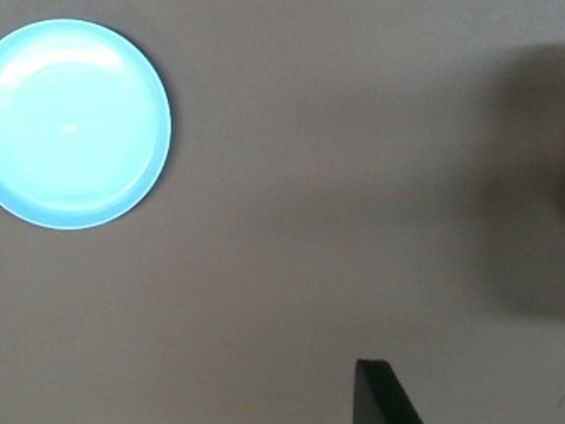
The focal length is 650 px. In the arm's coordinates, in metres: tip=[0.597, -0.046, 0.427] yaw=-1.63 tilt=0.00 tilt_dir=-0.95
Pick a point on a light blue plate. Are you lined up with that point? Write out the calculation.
Light blue plate: pixel (66, 118)
Where the gripper would land: (192, 177)
Error right in the image: about -0.113 m
Error up in the image: about 0.057 m
Image right, in the arm's axes = (cos(yaw), sin(yaw)) = (cos(-1.63), sin(-1.63)) = (-0.059, -0.998)
Image up, in the arm's axes = (-sin(yaw), cos(yaw)) = (0.998, -0.059)
Move = error right * image right + error up * image up = -0.113 * (-0.059, -0.998) + 0.057 * (0.998, -0.059) = (0.064, 0.109) m
Goal = tip + move = (0.597, -0.046) + (0.064, 0.109) = (0.661, 0.063) m
Distance to move = sqrt(0.064^2 + 0.109^2) = 0.126 m
Lined up (within 0.02 m)? 0.126 >= 0.02, so no
